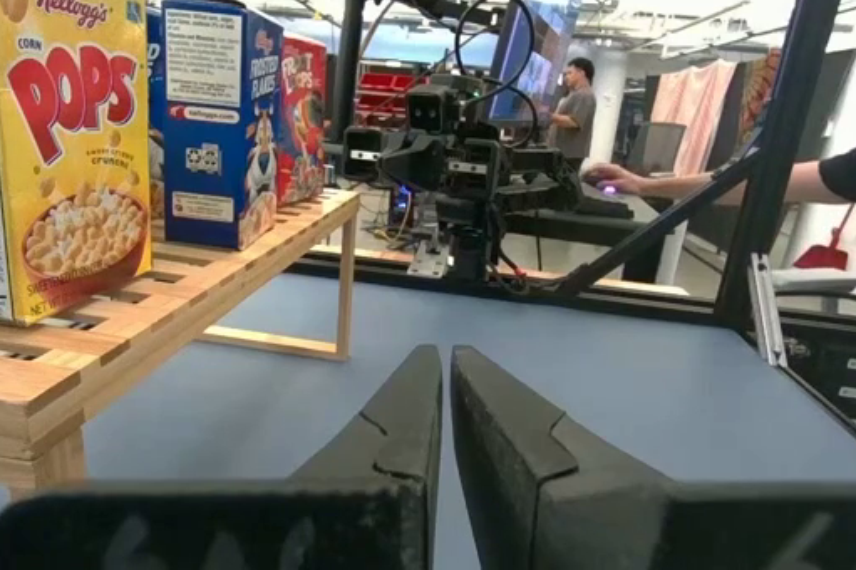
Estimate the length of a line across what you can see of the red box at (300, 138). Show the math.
True size ≈ 11.2 cm
Edge pixels: (300, 200), (302, 38)
Size in the image = √((302 − 300)² + (200 − 38)²) = 162 px
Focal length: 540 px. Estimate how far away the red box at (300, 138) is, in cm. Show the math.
Depth = focal length × true size ÷ size in the image = 540 × 11.2 ÷ 162 = 37.3 cm
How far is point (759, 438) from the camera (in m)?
0.462
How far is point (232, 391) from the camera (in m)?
0.466
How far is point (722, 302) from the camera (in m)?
0.717
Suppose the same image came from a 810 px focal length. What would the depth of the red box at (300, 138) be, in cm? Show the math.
Depth = focal length × true size ÷ size in the image = 810 × 11.2 ÷ 162 = 56.0 cm
